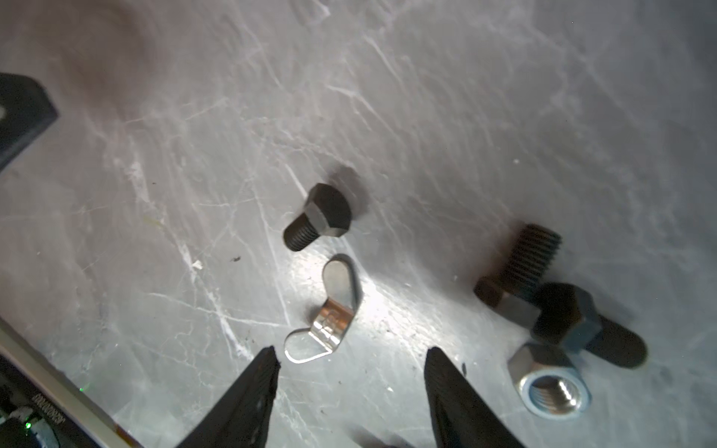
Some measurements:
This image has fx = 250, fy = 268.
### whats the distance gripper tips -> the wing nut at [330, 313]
1.2 in.

